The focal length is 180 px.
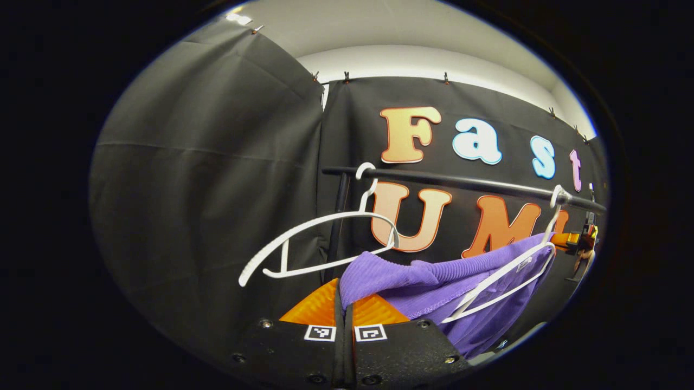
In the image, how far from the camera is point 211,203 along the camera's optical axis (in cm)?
36.1

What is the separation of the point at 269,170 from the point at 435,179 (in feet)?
1.746

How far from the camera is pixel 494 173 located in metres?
0.486

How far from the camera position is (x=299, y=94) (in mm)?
684

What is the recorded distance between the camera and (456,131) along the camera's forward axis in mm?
575

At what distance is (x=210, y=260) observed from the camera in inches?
13.61

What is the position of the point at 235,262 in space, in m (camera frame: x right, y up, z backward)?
(-0.355, -0.232, -0.434)

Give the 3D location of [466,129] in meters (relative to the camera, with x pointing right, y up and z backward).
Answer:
(0.505, 0.331, -0.552)

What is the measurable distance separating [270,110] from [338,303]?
68.8cm

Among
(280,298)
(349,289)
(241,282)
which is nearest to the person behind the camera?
(349,289)

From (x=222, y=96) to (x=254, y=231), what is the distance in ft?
1.663

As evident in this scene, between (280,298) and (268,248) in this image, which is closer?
(268,248)

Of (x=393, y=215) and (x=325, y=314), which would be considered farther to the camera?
(x=393, y=215)

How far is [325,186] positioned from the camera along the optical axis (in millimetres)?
832

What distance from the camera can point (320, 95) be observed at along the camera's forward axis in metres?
0.860

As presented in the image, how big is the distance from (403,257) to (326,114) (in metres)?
0.892

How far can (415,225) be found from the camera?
2.047ft

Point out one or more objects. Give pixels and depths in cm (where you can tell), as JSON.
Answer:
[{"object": "purple ribbed jacket", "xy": [434, 284]}, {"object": "black upright post", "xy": [335, 242], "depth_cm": 32.3}, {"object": "black rail", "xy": [461, 181], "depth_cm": 18.8}, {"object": "empty white hanger", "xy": [314, 246]}]
